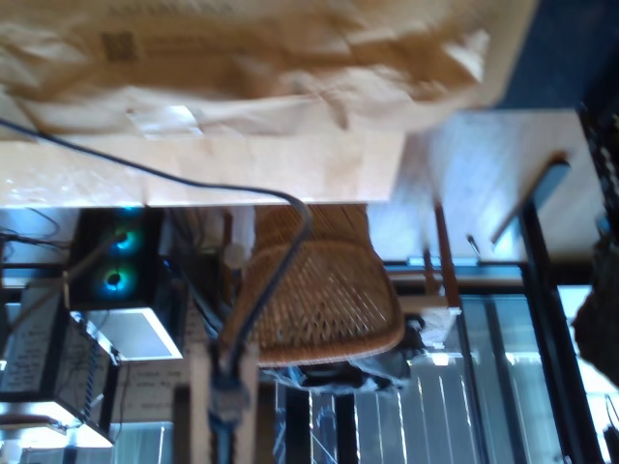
Operator: Depth of the wicker chair seen at (319, 290) from the viewer? No need to be exact. Answer in a sentence.
Robot: Measured from the camera, the wicker chair seen at (319, 290) is 1.5 metres away.
Operator: Need to know the nearer one: the point at (506, 361) or the envelope seen at (242, 58). Answer in a sentence.
Robot: Comparing the point at (506, 361) with the envelope seen at (242, 58), the nearer to the camera is the envelope seen at (242, 58).
Operator: Relative to the camera, is the point at (458, 355) nearer than the point at (50, 429)?
Robot: no
Operator: What's the camera depth reading for the point at (456, 310)? No need to be exact. Answer in a sentence.
Robot: From the lens, the point at (456, 310) is about 2.0 metres away.
